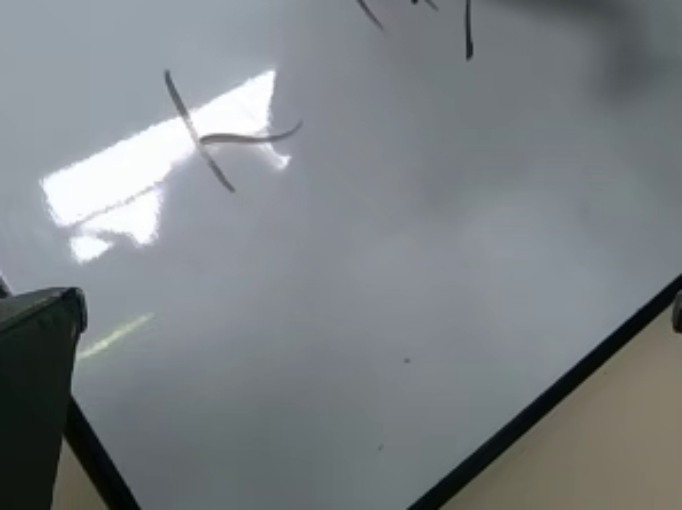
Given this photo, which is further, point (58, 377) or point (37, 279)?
point (37, 279)

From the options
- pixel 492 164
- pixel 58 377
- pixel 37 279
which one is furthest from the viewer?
pixel 492 164

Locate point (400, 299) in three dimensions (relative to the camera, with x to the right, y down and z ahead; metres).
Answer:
(0.015, 0.011, 0.226)

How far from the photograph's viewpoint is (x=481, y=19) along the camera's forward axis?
0.848 ft

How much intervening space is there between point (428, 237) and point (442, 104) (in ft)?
0.13

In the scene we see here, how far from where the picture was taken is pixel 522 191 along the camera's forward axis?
0.25 m

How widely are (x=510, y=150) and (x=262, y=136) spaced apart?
0.244 feet

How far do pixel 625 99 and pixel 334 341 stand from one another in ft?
0.42

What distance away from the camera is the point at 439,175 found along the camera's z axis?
0.24m

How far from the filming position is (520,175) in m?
0.25

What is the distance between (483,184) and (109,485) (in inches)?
4.93

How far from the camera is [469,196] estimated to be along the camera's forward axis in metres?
0.24

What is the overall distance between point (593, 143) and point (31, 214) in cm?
16.2

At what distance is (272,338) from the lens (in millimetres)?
208

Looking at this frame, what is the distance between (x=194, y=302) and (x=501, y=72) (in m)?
0.12

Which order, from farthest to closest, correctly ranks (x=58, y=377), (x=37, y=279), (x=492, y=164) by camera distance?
(x=492, y=164)
(x=37, y=279)
(x=58, y=377)

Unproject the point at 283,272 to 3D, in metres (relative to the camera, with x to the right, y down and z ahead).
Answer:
(-0.014, 0.004, 0.213)

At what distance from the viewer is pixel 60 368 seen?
0.10 metres

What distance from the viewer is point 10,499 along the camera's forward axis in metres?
0.08

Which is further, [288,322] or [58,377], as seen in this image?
[288,322]

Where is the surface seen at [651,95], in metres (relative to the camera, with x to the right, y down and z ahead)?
(0.097, -0.050, 0.284)

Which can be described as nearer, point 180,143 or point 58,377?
point 58,377

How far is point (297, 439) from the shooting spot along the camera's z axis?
20.4 centimetres
